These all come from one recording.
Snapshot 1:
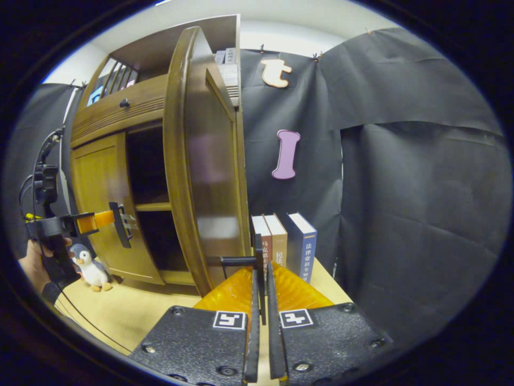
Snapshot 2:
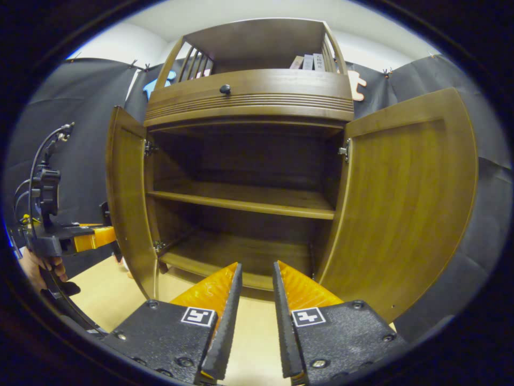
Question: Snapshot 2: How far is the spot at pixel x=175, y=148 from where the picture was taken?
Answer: 52.5 cm

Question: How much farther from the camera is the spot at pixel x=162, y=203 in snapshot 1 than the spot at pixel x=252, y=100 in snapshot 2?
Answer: 6.9 cm

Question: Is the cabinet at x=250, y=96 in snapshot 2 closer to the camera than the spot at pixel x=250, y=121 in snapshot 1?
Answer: Yes

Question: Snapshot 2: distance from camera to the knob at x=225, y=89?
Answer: 30.7 cm

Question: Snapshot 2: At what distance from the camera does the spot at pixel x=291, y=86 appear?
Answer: 29.5 cm

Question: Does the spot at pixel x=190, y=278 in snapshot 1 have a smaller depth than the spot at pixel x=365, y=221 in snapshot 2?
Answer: No

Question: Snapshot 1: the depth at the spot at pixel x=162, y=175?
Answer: 59.6 cm

